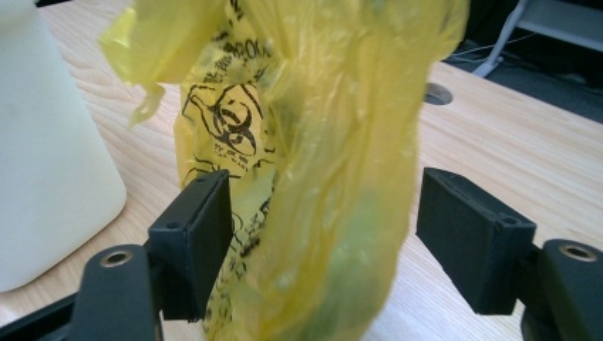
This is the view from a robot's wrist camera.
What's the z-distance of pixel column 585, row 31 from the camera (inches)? Somewhere near 55.8 inches.
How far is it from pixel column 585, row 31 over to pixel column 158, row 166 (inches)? I get 76.4 inches.
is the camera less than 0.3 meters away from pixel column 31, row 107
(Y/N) Y
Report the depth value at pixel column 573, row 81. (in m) Roughly 1.707 meters from the viewpoint.
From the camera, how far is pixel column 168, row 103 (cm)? It's 33.4 centimeters away.
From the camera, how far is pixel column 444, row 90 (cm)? About 38.5 centimeters from the camera.
